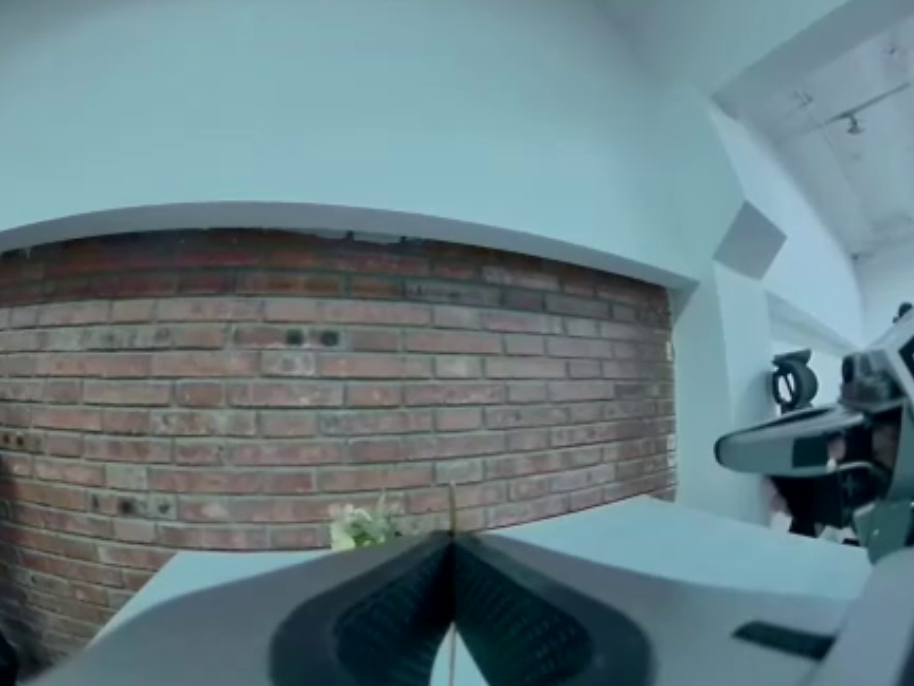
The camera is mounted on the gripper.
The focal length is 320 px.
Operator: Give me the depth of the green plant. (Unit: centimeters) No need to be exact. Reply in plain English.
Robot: It's 43 cm away.
